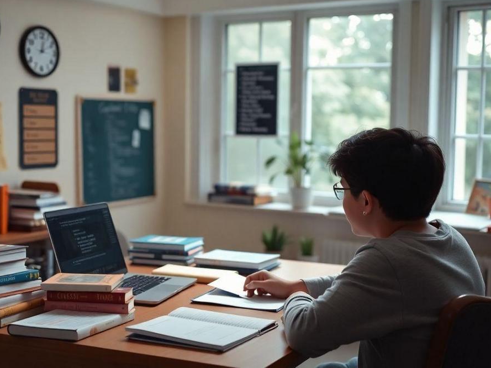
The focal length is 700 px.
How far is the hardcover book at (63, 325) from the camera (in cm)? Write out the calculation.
Opposite edges: (8, 324), (121, 324)
Physical size ≈ 31.5 cm
Apparent size = 121 − 8 = 113 px
Depth = focal length × physical size ÷ apparent size = 700 × 31.5 ÷ 113 = 195.1 cm
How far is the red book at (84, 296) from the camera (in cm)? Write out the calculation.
Opposite edges: (46, 295), (133, 295)
Physical size ≈ 26.1 cm
Apparent size = 133 − 46 = 87 px
Depth = focal length × physical size ÷ apparent size = 700 × 26.1 ÷ 87 = 210.0 cm
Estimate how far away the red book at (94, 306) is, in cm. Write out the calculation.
Opposite edges: (44, 308), (134, 306)
Physical size ≈ 26.8 cm
Apparent size = √((134 − 44)² + (308 − 306)²) = 90 px
Depth = focal length × physical size ÷ apparent size = 700 × 26.8 ÷ 90 = 208.4 cm
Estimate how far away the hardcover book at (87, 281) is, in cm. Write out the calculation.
Opposite edges: (42, 281), (120, 283)
Physical size ≈ 23.5 cm
Apparent size = √((120 − 42)² + (283 − 281)²) = 78 px
Depth = focal length × physical size ÷ apparent size = 700 × 23.5 ÷ 78 = 210.9 cm
